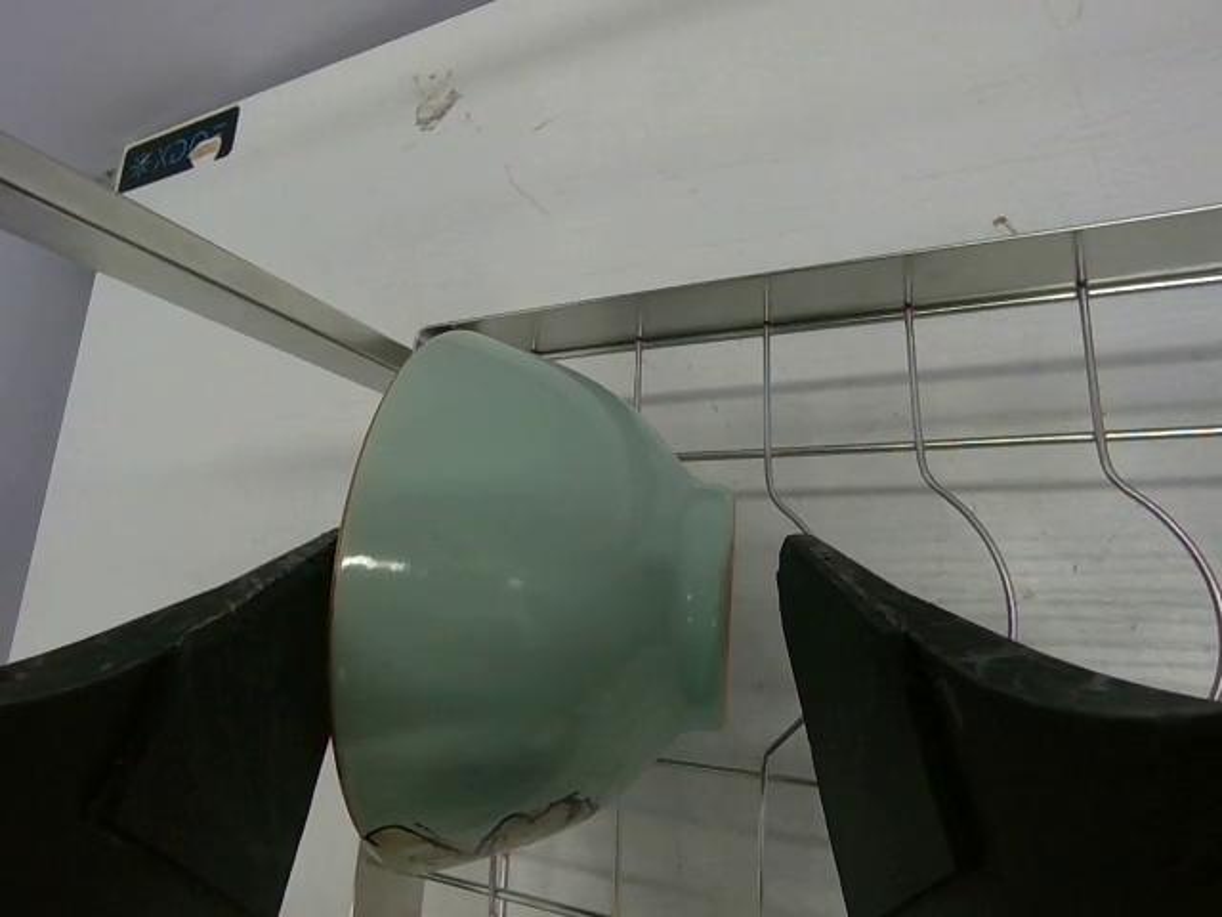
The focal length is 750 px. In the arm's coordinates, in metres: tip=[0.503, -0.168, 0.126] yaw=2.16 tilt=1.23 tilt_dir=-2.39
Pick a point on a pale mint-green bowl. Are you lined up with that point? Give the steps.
Pale mint-green bowl: at (526, 612)
Spot straight below the gripper: (569, 550)
Error right in the picture ≈ 0.004 m
Error up in the picture ≈ -0.015 m
Picture right, in the arm's axes = (cos(yaw), sin(yaw)) = (cos(2.16), sin(2.16)) = (-0.556, 0.831)
Picture up, in the arm's axes = (-sin(yaw), cos(yaw)) = (-0.831, -0.556)
Move = error right · picture right + error up · picture up = 0.004 · (-0.556, 0.831) + (-0.015) · (-0.831, -0.556) = (0.010, 0.012) m
Target = tip + move = (0.503, -0.168) + (0.010, 0.012) = (0.513, -0.156) m
Length of the move = √(0.010² + 0.012²) = 0.016 m
Lined up (within 0.02 m)? 0.016 < 0.02, so yes
